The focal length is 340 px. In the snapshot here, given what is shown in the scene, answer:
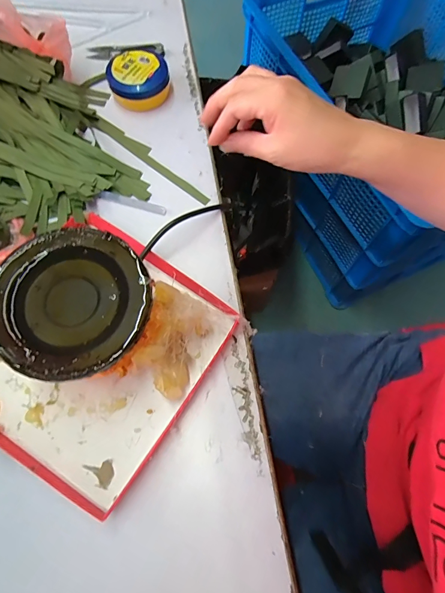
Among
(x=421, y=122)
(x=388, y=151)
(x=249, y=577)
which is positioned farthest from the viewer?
(x=421, y=122)

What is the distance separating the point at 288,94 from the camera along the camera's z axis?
0.279 meters

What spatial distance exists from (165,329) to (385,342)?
0.303m

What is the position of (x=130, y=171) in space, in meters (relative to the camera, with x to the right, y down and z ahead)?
(-0.105, -0.143, 0.386)

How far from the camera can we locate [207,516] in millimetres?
271

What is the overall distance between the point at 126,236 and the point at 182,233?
0.202 feet

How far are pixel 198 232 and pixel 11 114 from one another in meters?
0.248

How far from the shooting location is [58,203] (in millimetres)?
363

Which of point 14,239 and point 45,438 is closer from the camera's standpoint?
point 45,438

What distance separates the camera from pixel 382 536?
1.044 feet

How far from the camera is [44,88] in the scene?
41.4 cm

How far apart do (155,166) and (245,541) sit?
1.238 ft

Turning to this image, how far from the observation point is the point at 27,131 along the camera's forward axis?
0.377 m

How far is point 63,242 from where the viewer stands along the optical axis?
26.5 centimetres

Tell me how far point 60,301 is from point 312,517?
0.386 meters

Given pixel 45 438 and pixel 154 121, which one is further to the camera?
pixel 154 121

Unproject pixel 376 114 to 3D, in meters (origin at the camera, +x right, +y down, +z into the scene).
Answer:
(0.414, -0.487, 0.908)

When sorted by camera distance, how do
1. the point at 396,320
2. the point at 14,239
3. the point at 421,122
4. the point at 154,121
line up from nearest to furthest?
the point at 14,239, the point at 154,121, the point at 421,122, the point at 396,320

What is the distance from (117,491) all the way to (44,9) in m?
0.626

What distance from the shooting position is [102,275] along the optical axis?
263 millimetres

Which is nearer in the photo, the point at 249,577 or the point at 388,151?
the point at 249,577

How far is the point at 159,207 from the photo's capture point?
1.210ft

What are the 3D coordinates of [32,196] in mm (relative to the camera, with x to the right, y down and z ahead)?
(-205, -108, 366)
